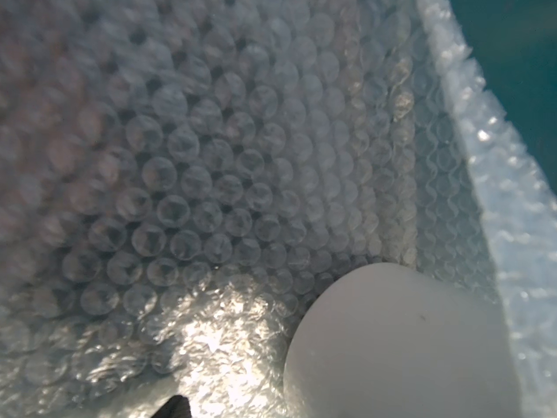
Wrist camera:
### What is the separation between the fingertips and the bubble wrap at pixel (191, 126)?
roughly 83 mm

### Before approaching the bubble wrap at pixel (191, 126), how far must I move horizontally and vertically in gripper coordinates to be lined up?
35 mm left, 71 mm up

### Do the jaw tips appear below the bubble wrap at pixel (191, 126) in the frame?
yes

